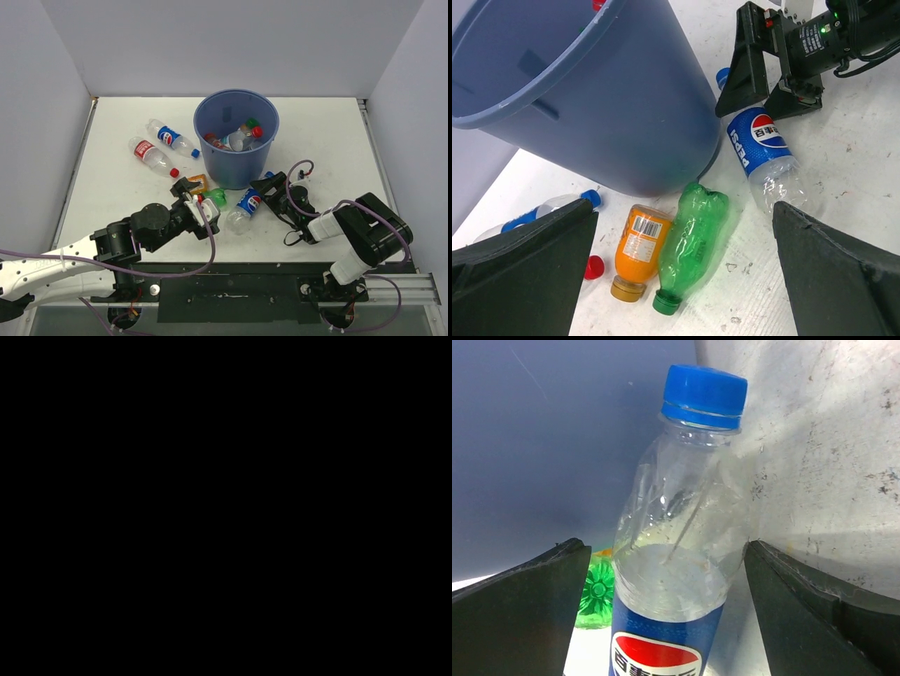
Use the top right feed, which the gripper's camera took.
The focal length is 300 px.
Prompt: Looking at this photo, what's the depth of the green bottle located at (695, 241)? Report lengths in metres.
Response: 0.355 metres

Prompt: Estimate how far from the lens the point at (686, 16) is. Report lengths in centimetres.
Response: 61.6 centimetres

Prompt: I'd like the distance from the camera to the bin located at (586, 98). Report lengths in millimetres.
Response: 239 millimetres

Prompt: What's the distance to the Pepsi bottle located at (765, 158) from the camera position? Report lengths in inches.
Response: 13.6 inches

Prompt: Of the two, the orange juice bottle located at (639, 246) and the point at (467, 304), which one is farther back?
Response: the orange juice bottle located at (639, 246)

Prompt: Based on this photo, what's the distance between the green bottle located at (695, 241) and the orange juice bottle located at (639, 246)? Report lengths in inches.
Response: 2.8 inches

